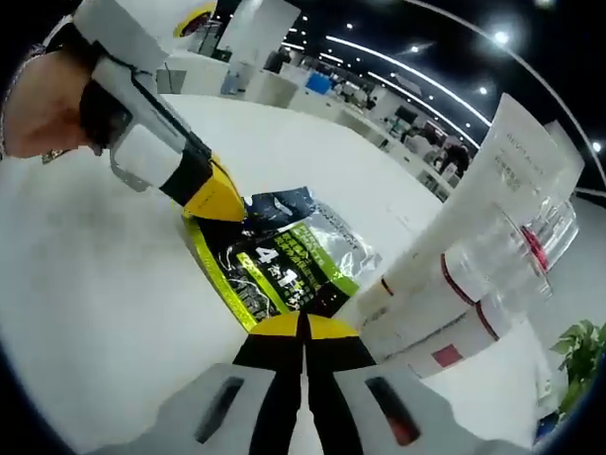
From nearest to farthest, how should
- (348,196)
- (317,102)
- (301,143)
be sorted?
(348,196) → (301,143) → (317,102)

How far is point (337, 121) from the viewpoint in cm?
242.0

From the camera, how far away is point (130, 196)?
5.20 inches

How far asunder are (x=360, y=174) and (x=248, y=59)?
15.399 feet

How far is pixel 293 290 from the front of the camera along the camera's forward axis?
5.76 inches

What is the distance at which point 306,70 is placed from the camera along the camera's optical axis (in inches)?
97.26

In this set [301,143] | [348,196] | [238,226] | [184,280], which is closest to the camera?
[184,280]

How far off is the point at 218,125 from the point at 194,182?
26.6 cm

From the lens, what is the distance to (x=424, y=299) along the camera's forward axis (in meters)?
0.086

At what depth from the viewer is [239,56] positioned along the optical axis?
318.5 centimetres

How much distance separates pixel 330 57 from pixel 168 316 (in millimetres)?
6421

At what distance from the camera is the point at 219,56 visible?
3.101 metres

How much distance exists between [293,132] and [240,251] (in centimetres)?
37.2

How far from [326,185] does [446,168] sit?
9.810 feet

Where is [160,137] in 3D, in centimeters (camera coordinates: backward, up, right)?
(-7.0, 3.9, -6.3)

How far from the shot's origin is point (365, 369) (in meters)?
0.060

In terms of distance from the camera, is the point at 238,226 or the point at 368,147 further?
the point at 368,147

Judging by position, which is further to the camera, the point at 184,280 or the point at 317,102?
the point at 317,102

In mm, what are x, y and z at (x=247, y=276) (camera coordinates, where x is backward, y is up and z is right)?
(-138, -34, -38)

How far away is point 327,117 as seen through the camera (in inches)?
94.27

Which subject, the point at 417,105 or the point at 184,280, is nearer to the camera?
the point at 184,280

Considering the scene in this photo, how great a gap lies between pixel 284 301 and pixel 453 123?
5.829 m

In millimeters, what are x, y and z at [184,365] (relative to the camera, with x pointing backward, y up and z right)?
(-80, -74, -63)
